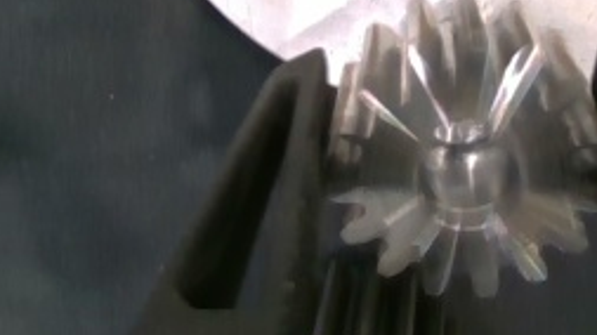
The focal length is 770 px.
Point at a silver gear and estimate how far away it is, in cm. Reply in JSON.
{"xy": [468, 142], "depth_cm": 10.6}
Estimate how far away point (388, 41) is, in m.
0.12
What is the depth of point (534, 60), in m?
0.11
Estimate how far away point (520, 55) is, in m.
0.11
